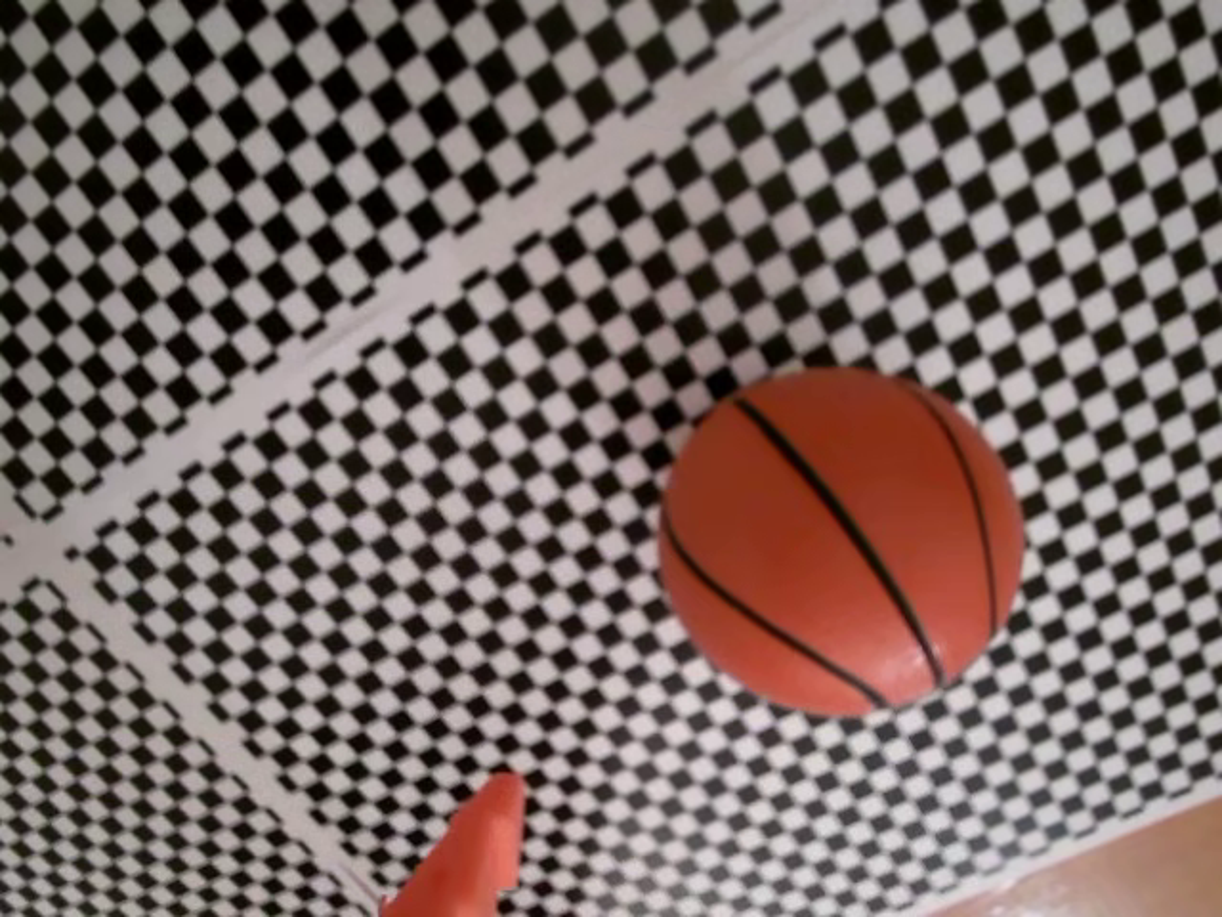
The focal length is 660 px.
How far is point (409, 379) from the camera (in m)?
0.13
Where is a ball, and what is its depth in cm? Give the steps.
Location: (841, 541)
Edges: (659, 541), (1022, 541)
Apparent size = 1022 - 659 = 363 px
Actual size: about 5.7 cm
Distance from the camera = focal length * actual size / apparent size = 660 * 5.7 / 363 = 10.4 cm
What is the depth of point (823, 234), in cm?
12.5
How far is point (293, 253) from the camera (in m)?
0.12
